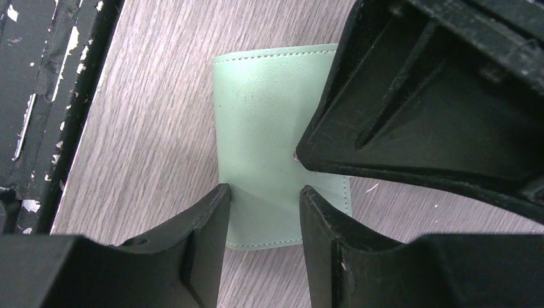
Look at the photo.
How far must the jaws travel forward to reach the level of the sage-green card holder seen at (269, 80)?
approx. 0.036 m
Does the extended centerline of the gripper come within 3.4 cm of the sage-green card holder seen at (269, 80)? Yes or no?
no
